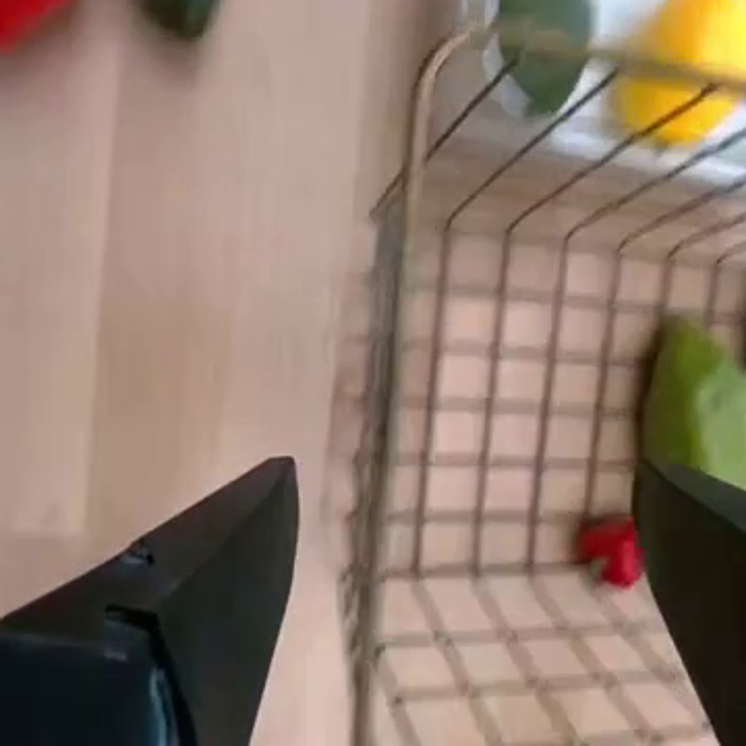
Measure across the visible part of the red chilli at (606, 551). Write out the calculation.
Real size: about 3.2 cm
Opposite edges: (606, 514), (606, 583)
Size in the image = 583 - 514 = 69 px
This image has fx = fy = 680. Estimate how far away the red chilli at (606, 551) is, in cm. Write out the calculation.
Distance from the camera = focal length * real size / size in the image = 680 * 3.2 / 69 = 31.5 cm
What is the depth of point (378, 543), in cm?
16.8
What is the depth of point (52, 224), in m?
0.249
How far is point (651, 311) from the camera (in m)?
0.325
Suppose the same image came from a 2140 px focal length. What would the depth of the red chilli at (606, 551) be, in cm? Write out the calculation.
Distance from the camera = focal length * real size / size in the image = 2140 * 3.2 / 69 = 99.2 cm
